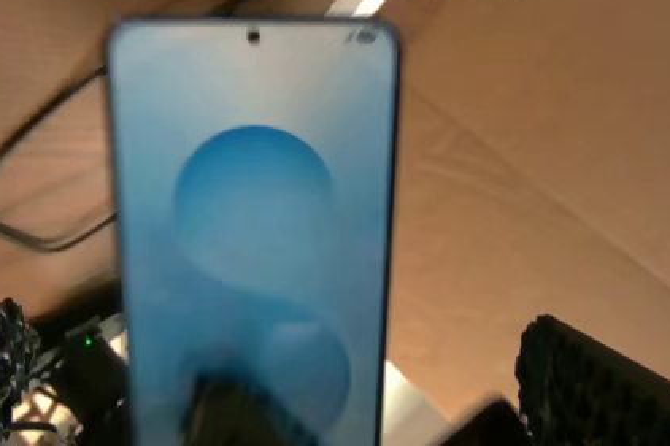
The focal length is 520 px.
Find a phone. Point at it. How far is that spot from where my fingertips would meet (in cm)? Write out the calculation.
Where the fingertips would meet: pixel (271, 343), depth: about 9.5 cm
Phone: pixel (253, 102), depth: about 12.4 cm
Forward = object depth - fingertip depth = 12.4 - 9.5 = 2.9 cm
Right of the fingertips: about -0.5 cm
Down from the fingertips: about -4.8 cm
Straight-line distance = sqrt(forward^2 + right^2 + down^2) = sqrt(2.9^2 + (-0.5)^2 + (-4.8)^2) = 5.6 cm
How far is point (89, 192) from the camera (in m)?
0.375
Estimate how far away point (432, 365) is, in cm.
91.2
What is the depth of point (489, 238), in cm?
86.2
